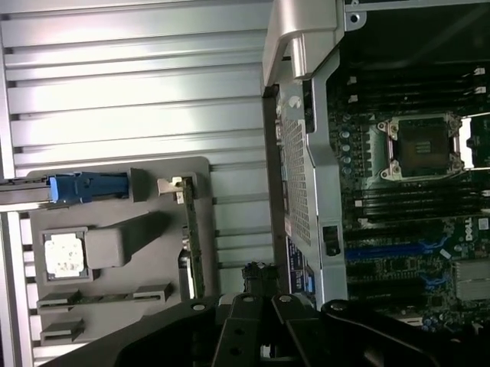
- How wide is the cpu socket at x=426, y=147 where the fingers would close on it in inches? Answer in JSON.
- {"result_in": 3.2}
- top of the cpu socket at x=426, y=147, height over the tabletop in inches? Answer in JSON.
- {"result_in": 0.9}
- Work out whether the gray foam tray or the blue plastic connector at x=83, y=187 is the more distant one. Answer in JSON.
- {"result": "gray foam tray"}
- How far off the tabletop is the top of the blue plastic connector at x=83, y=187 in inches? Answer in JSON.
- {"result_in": 6.6}
